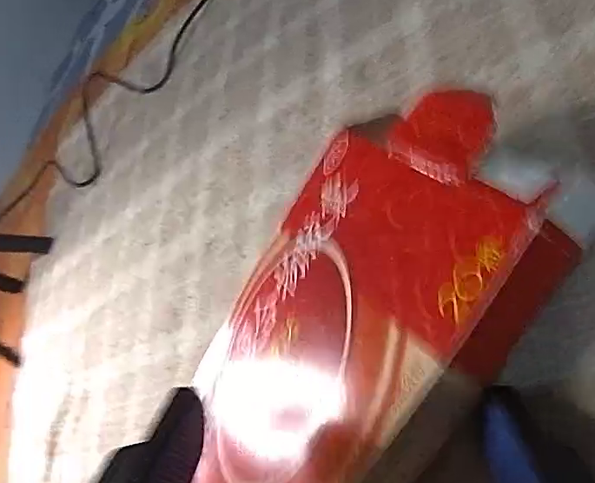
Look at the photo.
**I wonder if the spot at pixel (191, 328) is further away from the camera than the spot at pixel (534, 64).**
Yes

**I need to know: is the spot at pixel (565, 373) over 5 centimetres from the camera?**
Yes

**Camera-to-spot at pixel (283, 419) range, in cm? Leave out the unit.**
12.9

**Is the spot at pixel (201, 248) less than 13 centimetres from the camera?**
No

